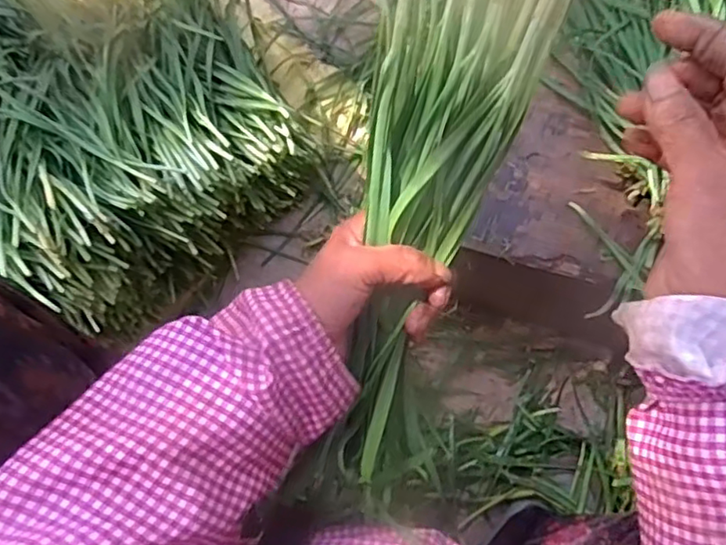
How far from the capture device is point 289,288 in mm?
341

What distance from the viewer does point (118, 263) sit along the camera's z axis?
1.979 feet

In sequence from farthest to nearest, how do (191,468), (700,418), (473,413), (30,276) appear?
(473,413)
(30,276)
(191,468)
(700,418)

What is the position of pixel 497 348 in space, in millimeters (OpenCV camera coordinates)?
(162, 91, 717)

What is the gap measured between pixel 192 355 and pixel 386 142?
0.15 metres

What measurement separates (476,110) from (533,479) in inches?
17.96

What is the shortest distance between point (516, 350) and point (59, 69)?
0.61 m

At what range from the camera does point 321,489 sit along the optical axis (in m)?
0.36

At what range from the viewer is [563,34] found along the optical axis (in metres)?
0.57

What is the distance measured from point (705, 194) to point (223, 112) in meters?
0.55

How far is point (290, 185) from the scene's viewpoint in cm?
75.1

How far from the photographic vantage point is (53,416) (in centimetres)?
31.7

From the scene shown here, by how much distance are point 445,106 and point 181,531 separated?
249 millimetres

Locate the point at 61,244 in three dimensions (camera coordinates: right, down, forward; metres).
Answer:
(-0.264, -0.024, 0.554)

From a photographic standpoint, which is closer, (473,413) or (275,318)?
(275,318)

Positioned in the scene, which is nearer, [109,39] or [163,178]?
[163,178]

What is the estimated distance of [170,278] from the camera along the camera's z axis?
2.330ft

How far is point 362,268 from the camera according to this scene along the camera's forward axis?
0.33m

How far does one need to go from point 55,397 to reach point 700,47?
0.35m

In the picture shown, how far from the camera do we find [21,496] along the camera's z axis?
0.29 meters

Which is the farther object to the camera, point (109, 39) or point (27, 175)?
point (109, 39)

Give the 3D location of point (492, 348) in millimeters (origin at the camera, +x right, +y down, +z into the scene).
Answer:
(156, 91, 716)

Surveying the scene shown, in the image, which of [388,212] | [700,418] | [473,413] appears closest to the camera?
[700,418]
